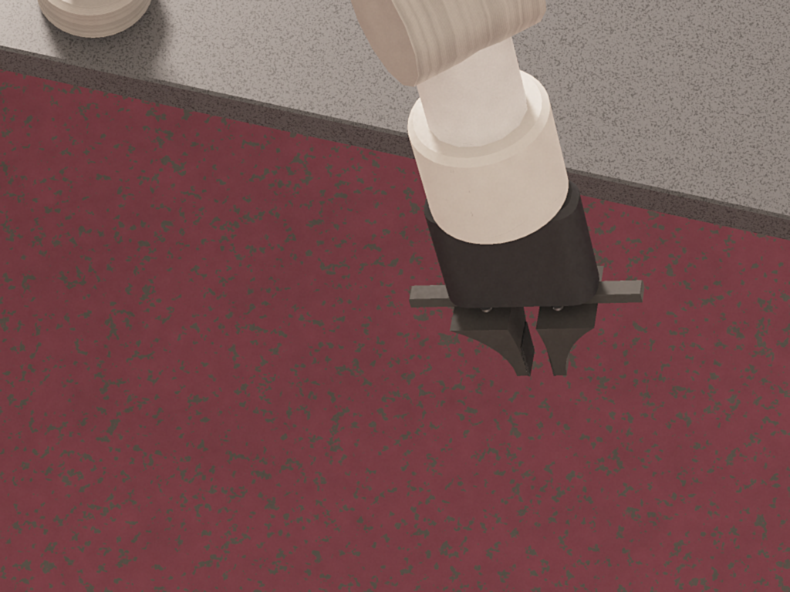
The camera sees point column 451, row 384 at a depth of 2.61 m.
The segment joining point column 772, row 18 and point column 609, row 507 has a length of 0.80 m.
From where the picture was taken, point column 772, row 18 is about 1.85 m away.
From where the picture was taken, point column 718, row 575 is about 2.54 m away.
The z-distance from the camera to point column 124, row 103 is 2.74 m.
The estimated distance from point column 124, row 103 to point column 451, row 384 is 0.43 m.
